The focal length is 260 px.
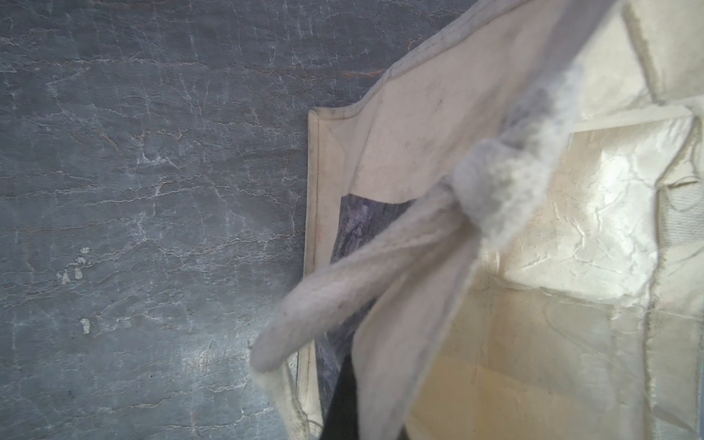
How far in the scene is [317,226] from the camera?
12.61 inches

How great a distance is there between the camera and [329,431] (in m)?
0.06

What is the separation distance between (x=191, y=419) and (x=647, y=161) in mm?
473

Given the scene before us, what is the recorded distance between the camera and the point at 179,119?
27.3 cm

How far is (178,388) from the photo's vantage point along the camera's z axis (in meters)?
0.29

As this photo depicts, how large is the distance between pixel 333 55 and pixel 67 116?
0.27 m

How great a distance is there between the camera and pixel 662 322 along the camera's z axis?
20.9cm

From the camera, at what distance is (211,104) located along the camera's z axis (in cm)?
28.1

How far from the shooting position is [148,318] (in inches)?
10.84

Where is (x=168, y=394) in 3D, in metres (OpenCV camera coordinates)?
(-0.196, 0.174, 0.285)

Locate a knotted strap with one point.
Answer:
[493, 183]

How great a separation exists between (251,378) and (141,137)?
0.878 feet

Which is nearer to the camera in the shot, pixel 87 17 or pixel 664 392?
pixel 664 392

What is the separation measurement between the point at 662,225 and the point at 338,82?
32.5cm

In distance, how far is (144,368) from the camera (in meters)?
0.28

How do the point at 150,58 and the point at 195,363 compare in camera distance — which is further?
the point at 195,363

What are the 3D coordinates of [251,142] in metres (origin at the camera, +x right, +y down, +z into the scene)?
(-0.111, -0.080, 0.294)

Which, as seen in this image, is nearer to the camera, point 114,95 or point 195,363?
point 114,95
